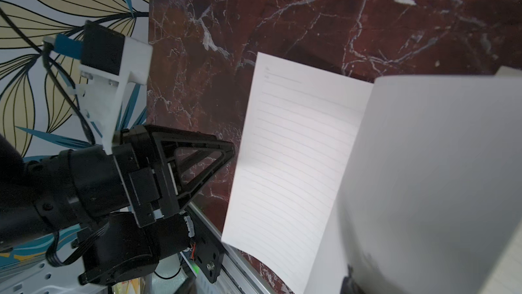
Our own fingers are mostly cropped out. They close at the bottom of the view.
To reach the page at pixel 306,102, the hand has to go right.
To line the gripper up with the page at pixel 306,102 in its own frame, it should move 4 centimetres to the right and 4 centimetres up.
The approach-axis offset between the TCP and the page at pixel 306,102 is 15 centimetres.
